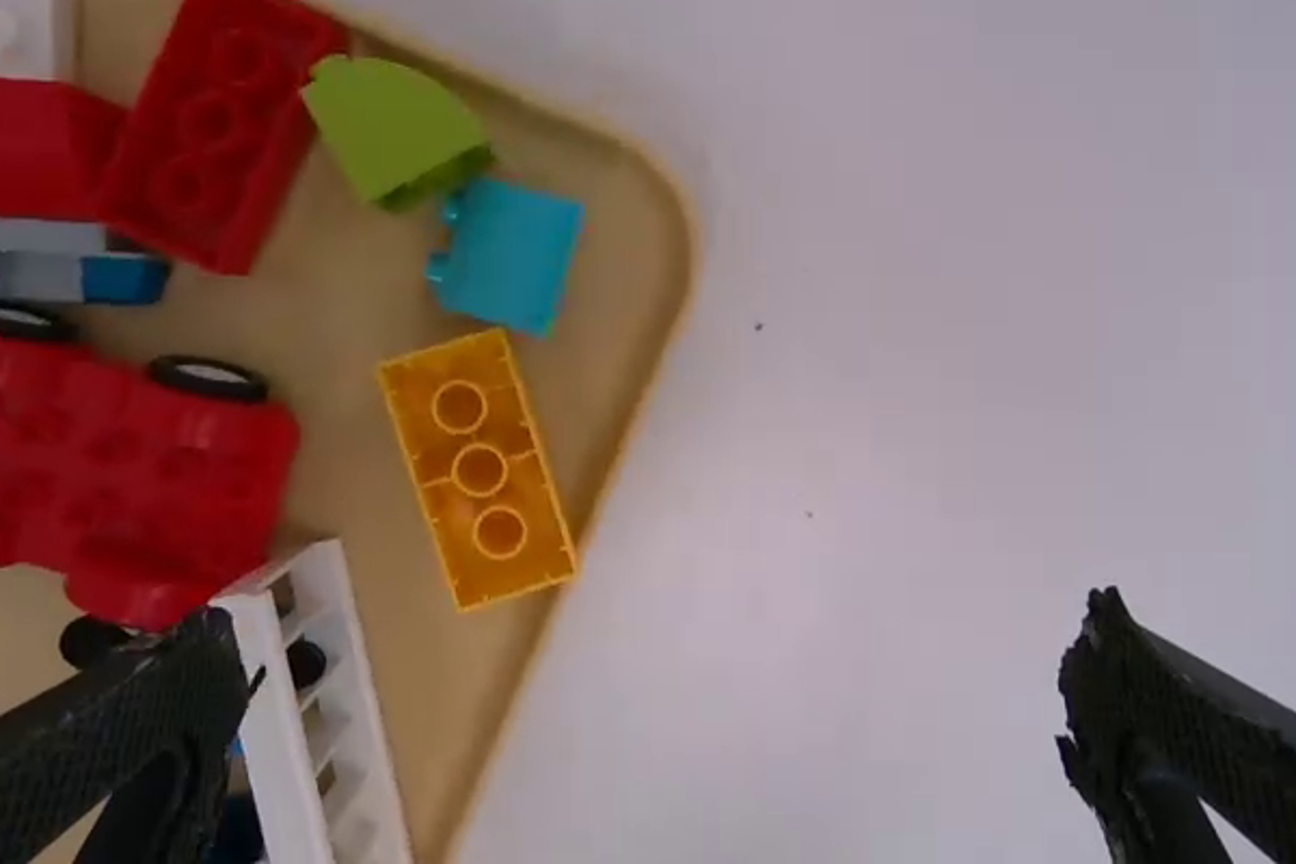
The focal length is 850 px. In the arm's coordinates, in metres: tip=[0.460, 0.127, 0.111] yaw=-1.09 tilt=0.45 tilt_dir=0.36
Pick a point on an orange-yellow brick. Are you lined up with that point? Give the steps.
Orange-yellow brick: pixel (515, 471)
Where the gripper would land: (620, 480)
Offset right in the image ≈ -0.026 m
Offset up in the image ≈ 0.004 m
Image right, in the arm's axes = (cos(yaw), sin(yaw)) = (cos(-1.09), sin(-1.09)) = (0.462, -0.887)
Image up, in the arm's axes = (-sin(yaw), cos(yaw)) = (0.887, 0.462)
Move = offset right * image right + offset up * image up = -0.026 * (0.462, -0.887) + 0.004 * (0.887, 0.462) = (-0.008, 0.025) m
Target = tip + move = (0.460, 0.127) + (-0.008, 0.025) = (0.452, 0.152) m
Length of the move = sqrt((-0.008)^2 + 0.025^2) = 0.026 m
Lined up (within 0.02 m)? 0.026 >= 0.02, so no
